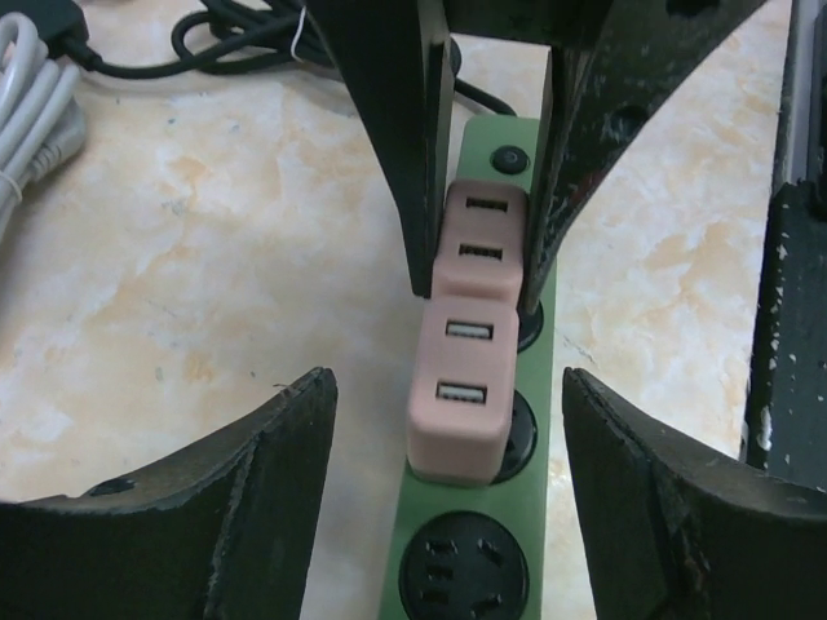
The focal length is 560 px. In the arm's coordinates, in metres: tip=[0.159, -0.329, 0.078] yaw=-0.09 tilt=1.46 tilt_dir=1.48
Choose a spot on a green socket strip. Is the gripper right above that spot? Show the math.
Green socket strip: at (512, 500)
Where the gripper would land: (447, 382)
Offset right in the picture ≈ 0.021 m
Offset up in the picture ≈ -0.020 m
Picture right, in the arm's axes = (cos(yaw), sin(yaw)) = (cos(-0.09), sin(-0.09)) = (0.996, -0.090)
Picture up, in the arm's axes = (-sin(yaw), cos(yaw)) = (0.090, 0.996)
Move = offset right · picture right + offset up · picture up = 0.021 · (0.996, -0.090) + (-0.020) · (0.090, 0.996) = (0.019, -0.022) m
Goal = tip + move = (0.159, -0.329) + (0.019, -0.022) = (0.178, -0.351) m
Length of the move = √(0.019² + (-0.022)²) = 0.029 m
Lined up (within 0.02 m)? 0.029 ≥ 0.02, so no
